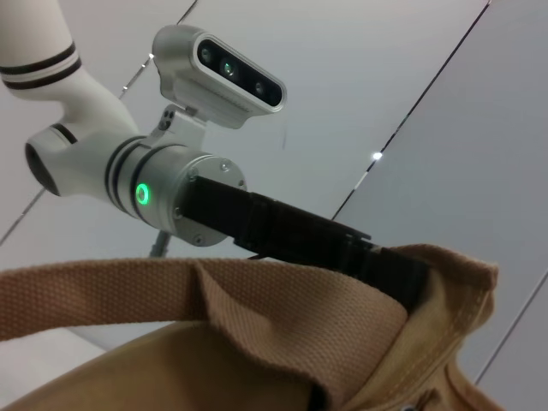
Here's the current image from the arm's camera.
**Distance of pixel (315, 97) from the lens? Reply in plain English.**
It's roughly 84.9 centimetres from the lens.

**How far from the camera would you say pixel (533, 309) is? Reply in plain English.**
I'd estimate 56.6 centimetres.

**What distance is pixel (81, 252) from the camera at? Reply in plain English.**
It's roughly 75.0 centimetres from the lens.

